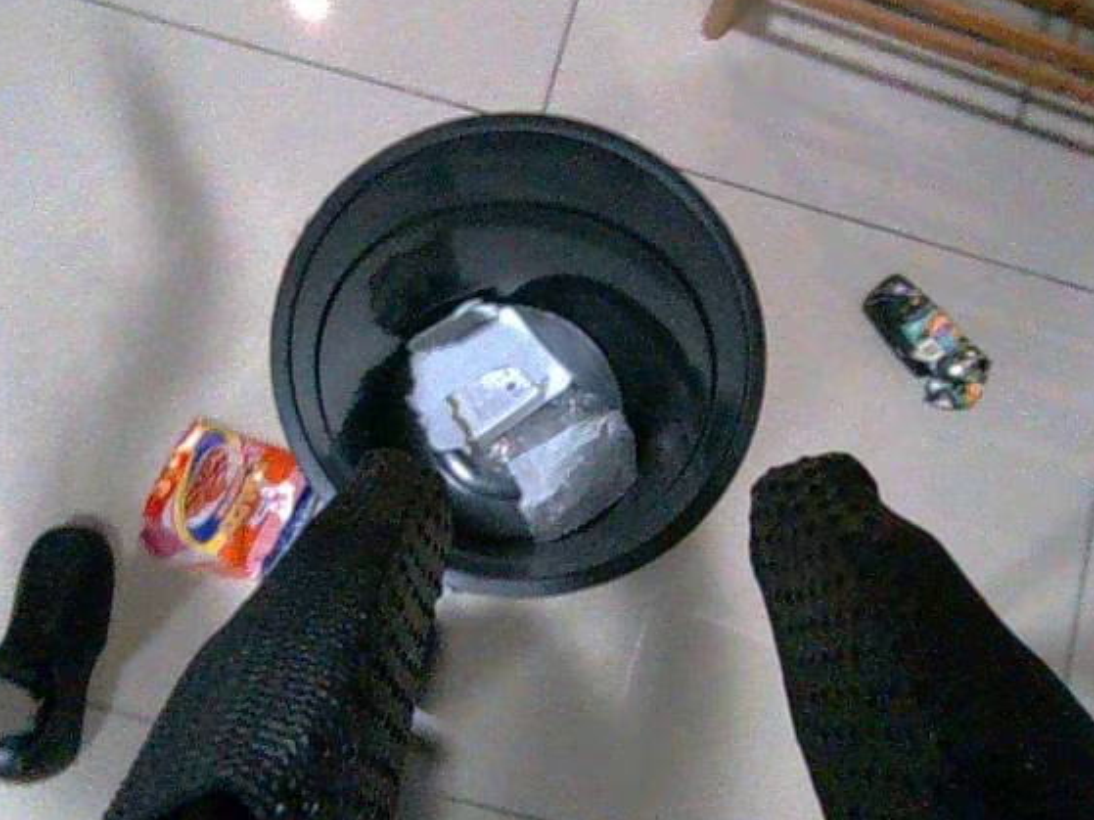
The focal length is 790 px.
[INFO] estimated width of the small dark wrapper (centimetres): 5.3
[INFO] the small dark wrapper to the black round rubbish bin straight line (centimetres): 38.7
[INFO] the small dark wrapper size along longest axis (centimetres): 12.7
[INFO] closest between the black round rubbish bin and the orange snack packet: black round rubbish bin
